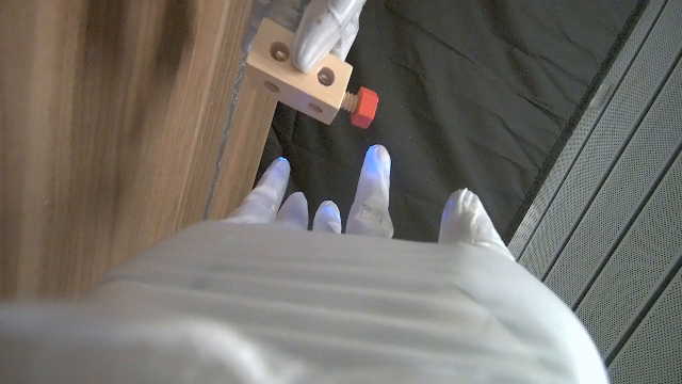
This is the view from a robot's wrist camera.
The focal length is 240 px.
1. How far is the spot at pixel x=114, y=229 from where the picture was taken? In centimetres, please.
23.3 centimetres.
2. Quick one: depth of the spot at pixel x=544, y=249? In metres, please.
1.362 metres.
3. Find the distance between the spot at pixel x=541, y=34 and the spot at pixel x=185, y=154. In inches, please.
34.7 inches.
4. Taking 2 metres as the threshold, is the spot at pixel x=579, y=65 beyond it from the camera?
Nope.
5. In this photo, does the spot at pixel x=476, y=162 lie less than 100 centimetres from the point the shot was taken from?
Yep.
